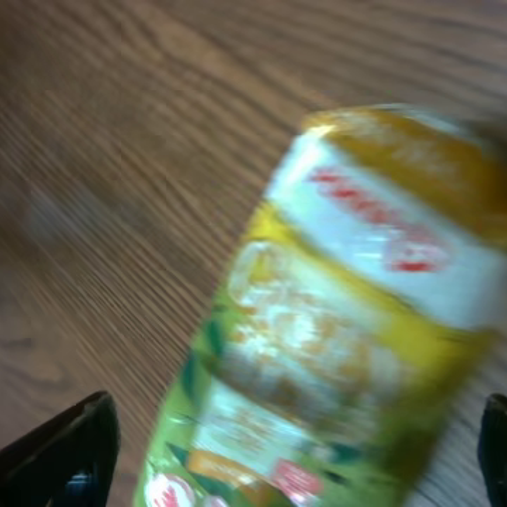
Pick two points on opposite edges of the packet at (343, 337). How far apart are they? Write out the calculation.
Real size ≈ 5.7 cm
Edge pixels: (225, 280), (453, 390)
Size in the image = √((453 - 225)² + (390 - 280)²) = 253 px
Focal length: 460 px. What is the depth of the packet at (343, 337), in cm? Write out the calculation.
Depth = focal length × real size / size in the image = 460 × 5.7 / 253 = 10.4 cm
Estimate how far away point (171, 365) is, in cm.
17.6
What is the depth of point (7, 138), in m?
0.222
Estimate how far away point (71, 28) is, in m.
0.195
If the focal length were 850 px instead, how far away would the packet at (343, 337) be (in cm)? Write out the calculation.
Depth = focal length × real size / size in the image = 850 × 5.7 / 253 = 19.2 cm
